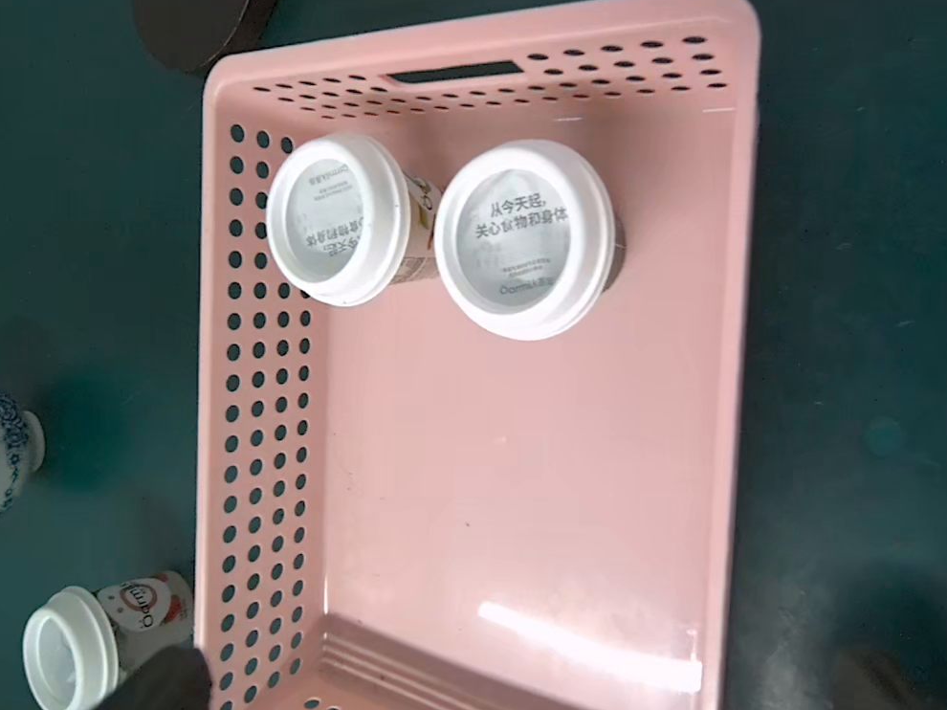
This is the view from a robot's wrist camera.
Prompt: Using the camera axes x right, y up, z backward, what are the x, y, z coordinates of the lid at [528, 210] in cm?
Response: (0.9, 4.0, -24.5)

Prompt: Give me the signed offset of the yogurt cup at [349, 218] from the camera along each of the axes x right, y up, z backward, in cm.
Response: (-6.9, 4.3, -28.4)

